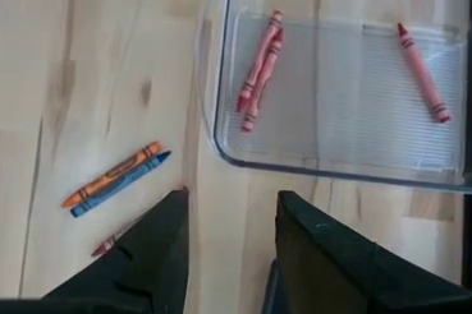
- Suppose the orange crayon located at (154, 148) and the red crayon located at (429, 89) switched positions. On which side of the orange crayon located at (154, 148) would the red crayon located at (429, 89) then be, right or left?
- left
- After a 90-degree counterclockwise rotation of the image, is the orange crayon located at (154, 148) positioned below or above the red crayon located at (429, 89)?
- below
